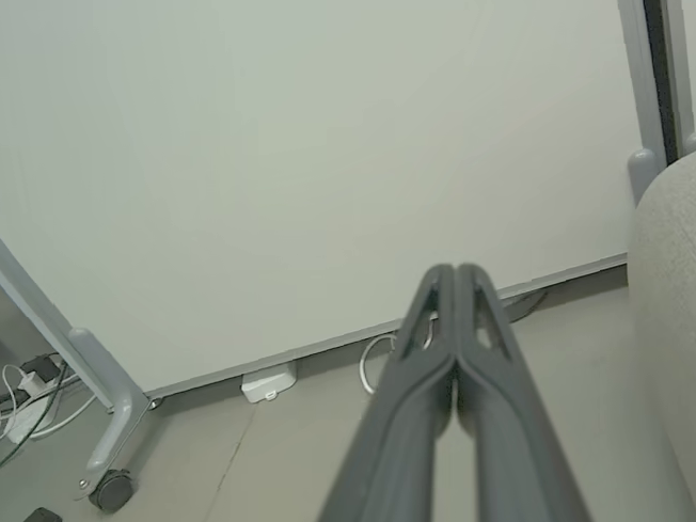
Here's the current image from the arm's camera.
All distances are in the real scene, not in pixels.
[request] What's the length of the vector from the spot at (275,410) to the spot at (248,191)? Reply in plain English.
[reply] A string stretched from the spot at (275,410) to the spot at (248,191) would measure 0.403 metres.
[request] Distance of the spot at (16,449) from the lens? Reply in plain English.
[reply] The range from the camera to the spot at (16,449) is 1.260 metres.
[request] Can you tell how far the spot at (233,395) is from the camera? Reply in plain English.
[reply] The camera is separated from the spot at (233,395) by 1.075 metres.
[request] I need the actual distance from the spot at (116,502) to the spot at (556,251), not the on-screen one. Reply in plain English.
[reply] The distance of the spot at (116,502) from the spot at (556,251) is about 0.826 metres.
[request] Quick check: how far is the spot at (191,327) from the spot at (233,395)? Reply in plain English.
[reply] The segment joining the spot at (191,327) and the spot at (233,395) has a length of 0.189 metres.
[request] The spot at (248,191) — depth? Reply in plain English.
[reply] The z-distance from the camera to the spot at (248,191) is 0.810 metres.
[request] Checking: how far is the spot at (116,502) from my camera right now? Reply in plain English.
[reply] The range from the camera to the spot at (116,502) is 0.943 metres.
